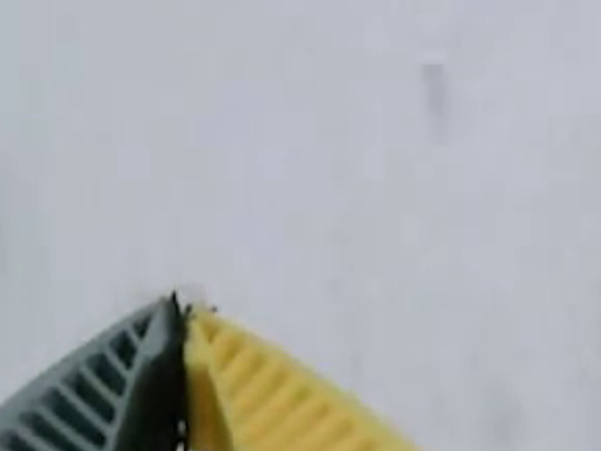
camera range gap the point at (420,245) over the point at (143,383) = 127 mm
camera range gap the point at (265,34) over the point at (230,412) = 138 mm
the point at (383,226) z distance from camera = 241 mm
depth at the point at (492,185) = 241 mm
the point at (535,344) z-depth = 236 mm
